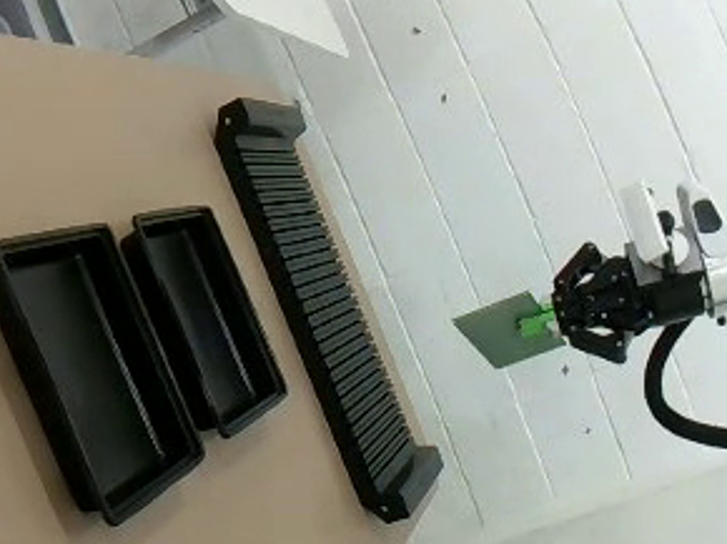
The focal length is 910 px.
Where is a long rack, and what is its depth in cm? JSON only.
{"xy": [324, 302], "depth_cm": 100.2}
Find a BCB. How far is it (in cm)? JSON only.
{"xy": [500, 332], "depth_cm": 84.3}
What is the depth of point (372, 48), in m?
2.151
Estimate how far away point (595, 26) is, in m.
1.924
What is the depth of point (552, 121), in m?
2.008
